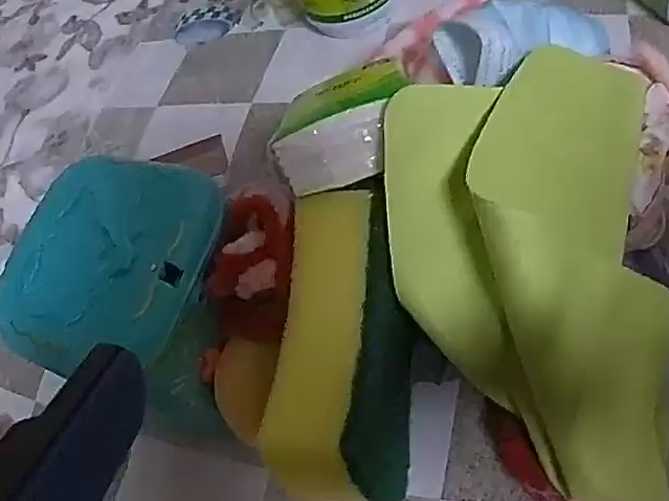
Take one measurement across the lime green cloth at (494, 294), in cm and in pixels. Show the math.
Real span ≈ 7.4 cm
Opposite edges: (407, 307), (639, 275)
Span in the image = √((639 − 407)² + (307 − 275)²) = 234 px
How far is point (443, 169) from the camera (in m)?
0.19
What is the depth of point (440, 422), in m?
0.22
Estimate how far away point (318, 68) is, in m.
0.35
